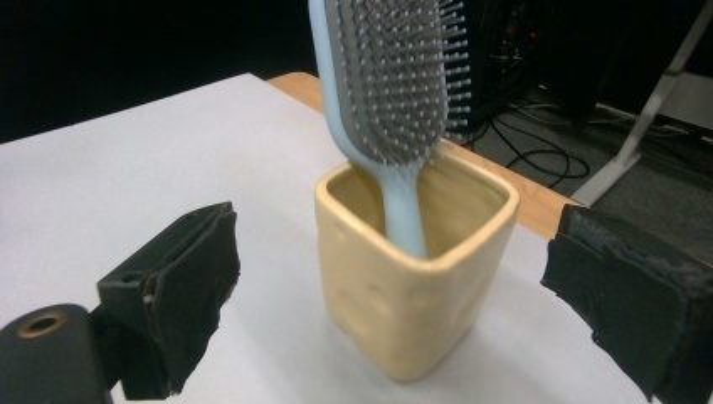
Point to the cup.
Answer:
(412, 273)

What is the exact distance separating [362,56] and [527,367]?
8.13 inches

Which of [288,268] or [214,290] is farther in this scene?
[288,268]

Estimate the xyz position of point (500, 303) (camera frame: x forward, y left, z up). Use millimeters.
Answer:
(258, -103, -72)

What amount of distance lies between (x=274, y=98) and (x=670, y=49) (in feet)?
5.383

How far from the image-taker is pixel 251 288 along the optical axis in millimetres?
267

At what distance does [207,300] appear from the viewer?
0.247ft

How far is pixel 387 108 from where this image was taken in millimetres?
186

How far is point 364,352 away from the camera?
220mm

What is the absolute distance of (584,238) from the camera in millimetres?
79

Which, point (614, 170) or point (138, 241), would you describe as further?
point (614, 170)

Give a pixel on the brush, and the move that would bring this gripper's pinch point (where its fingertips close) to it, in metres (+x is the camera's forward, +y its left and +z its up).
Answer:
(387, 79), offset (0.070, -0.007, 0.070)

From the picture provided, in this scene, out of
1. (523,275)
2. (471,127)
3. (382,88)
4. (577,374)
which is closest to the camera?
(382,88)

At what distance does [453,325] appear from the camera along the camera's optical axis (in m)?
0.194

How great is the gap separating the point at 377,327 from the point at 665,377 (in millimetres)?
136

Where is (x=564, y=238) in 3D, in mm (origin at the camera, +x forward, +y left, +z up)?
(84, -48, -8)

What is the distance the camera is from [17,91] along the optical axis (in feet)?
2.141

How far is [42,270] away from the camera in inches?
11.01

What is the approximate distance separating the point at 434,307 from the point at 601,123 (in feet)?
6.423
